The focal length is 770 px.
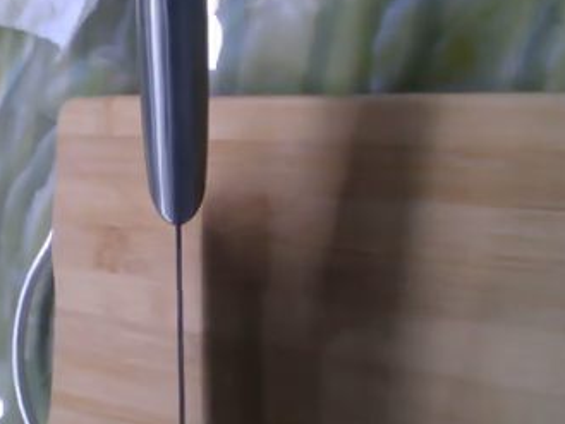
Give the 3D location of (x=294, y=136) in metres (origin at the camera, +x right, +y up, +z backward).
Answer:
(0.005, 0.029, -0.305)

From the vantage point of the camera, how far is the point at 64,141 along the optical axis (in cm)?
35.1

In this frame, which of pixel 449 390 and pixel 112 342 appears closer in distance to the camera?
pixel 449 390

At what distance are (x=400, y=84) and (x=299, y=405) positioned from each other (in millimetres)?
130

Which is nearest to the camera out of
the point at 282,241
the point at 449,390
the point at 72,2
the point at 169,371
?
the point at 449,390

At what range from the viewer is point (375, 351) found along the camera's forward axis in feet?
0.956

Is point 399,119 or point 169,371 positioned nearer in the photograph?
point 399,119

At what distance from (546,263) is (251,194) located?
11.1 centimetres

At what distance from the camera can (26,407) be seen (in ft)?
1.228

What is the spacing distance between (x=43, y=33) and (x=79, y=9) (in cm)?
3.8

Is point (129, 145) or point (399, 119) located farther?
point (129, 145)

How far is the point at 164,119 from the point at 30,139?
244 millimetres

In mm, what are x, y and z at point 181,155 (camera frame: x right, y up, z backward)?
(-21, 12, -163)

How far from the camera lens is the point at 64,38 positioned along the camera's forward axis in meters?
0.359

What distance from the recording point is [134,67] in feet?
1.164

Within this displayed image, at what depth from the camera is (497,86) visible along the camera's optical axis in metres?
0.291

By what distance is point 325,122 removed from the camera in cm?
29.9

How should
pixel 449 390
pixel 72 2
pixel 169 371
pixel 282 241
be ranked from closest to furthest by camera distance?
pixel 449 390 < pixel 282 241 < pixel 169 371 < pixel 72 2

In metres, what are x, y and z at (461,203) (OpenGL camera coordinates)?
(0.061, 0.003, -0.279)

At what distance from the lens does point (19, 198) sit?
0.385 m

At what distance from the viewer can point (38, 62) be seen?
0.378 metres

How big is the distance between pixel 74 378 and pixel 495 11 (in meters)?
0.234

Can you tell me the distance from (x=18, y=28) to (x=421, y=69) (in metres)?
0.202
